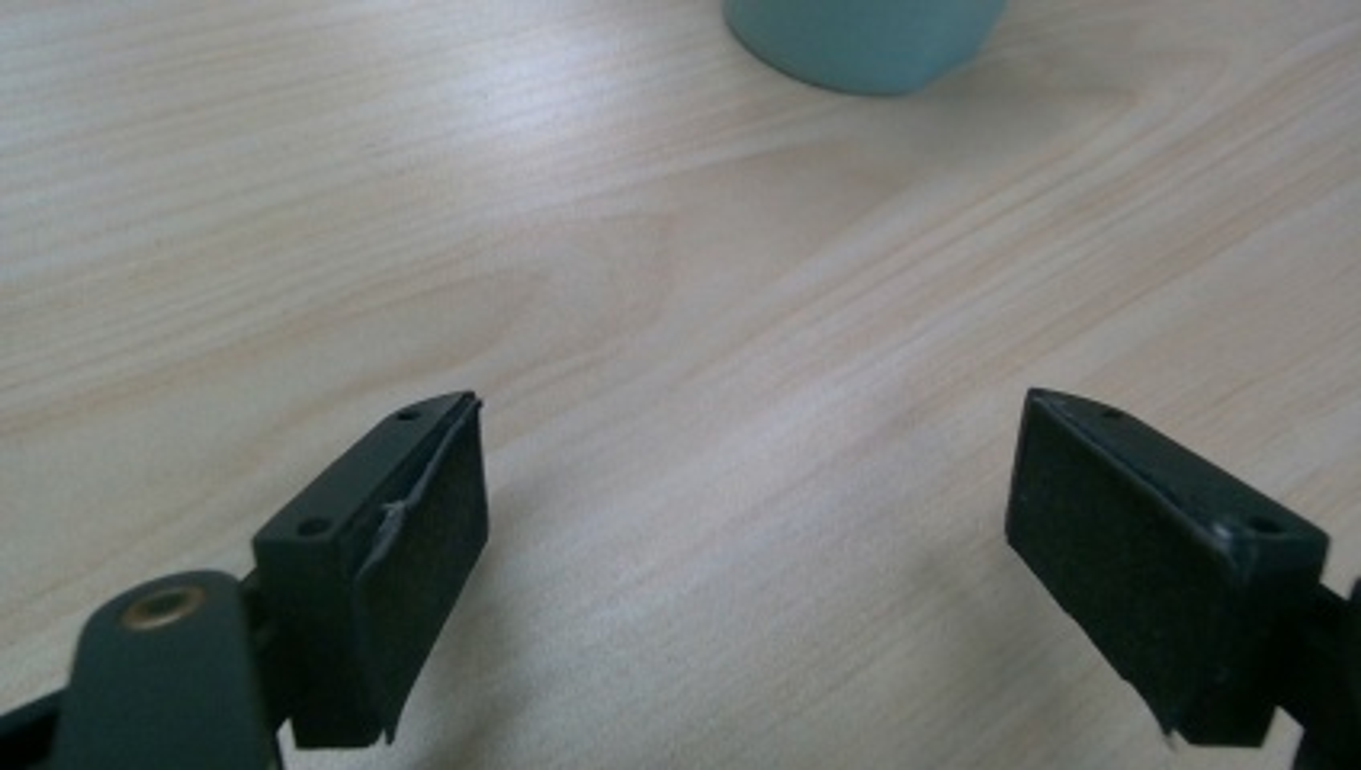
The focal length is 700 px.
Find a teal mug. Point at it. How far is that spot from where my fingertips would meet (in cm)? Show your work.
Where the fingertips would meet: at (740, 431), depth ~ 11.4 cm
Teal mug: at (868, 43), depth ~ 16.1 cm
Ahead = object depth - fingertip depth = 16.1 - 11.4 = 4.7 cm
Right of the fingertips ~ 3.4 cm
Down from the fingertips ~ -8.7 cm
Straight-line distance = sqrt(ahead**2 + right**2 + down**2) = sqrt(4.7**2 + 3.4**2 + (-8.7)**2) = 10.5 cm
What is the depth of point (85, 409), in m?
0.116
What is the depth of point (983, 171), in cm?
16.4
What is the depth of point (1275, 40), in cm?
20.4
